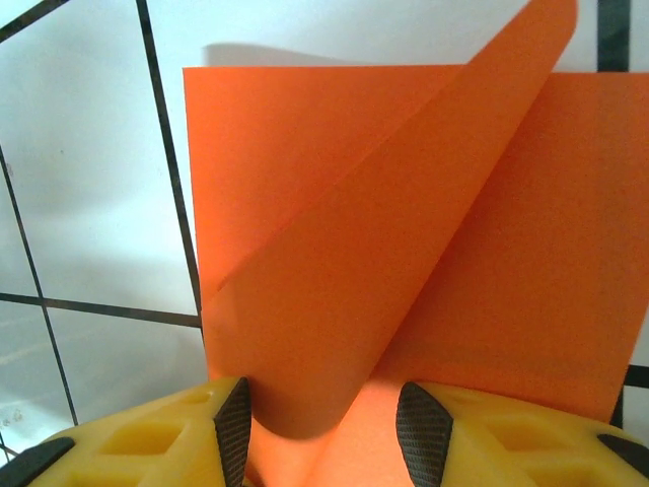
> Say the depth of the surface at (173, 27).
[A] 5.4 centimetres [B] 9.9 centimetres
B
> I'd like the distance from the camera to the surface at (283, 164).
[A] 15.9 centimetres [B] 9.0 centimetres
B
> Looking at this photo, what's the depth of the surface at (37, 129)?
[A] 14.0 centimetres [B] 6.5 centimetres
A
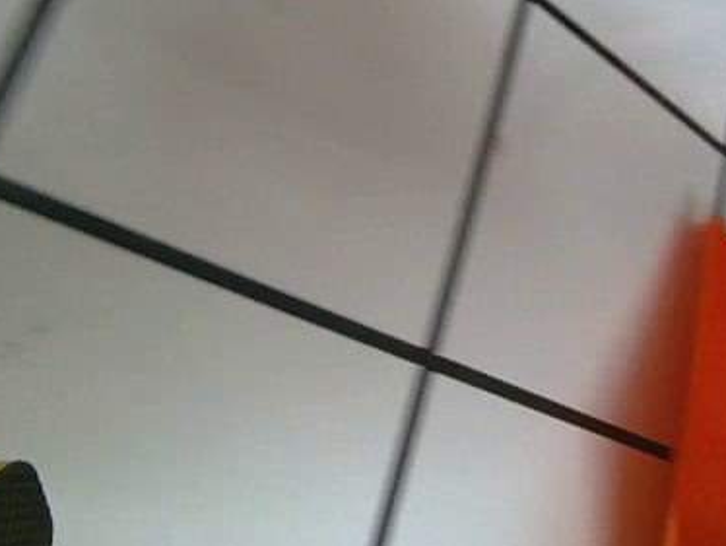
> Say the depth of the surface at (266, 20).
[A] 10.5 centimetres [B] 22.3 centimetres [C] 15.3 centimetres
C
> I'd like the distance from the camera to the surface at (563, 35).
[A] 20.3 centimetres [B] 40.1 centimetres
A
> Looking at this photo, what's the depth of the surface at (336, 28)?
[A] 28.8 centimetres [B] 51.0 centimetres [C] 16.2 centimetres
C
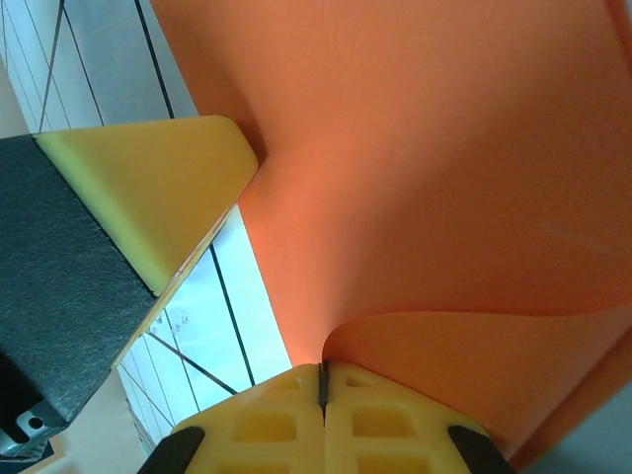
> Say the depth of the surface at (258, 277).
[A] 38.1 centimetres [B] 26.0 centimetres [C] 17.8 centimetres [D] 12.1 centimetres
D
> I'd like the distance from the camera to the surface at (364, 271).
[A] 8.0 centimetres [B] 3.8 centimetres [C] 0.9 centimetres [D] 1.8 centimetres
A
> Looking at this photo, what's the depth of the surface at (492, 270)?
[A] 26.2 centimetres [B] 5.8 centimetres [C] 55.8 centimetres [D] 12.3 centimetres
B
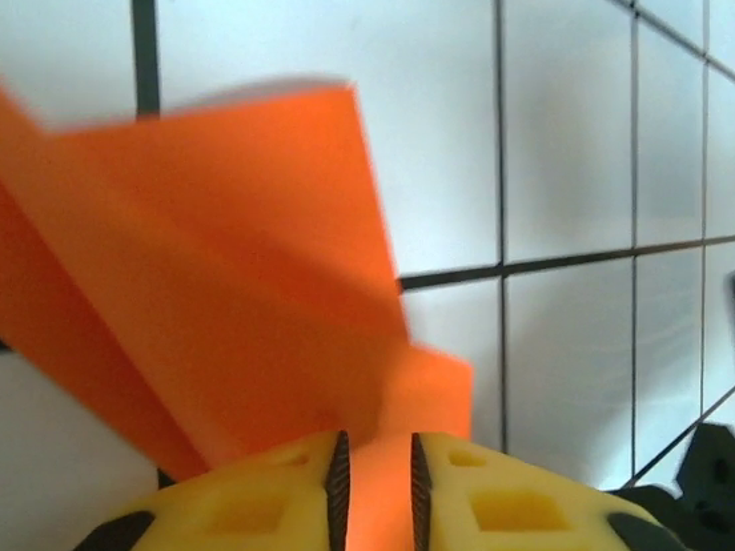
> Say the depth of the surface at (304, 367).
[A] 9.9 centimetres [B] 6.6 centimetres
A
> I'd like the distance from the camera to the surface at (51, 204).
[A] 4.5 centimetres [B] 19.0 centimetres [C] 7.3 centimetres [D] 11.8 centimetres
C
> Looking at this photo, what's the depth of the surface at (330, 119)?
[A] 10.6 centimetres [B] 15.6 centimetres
A
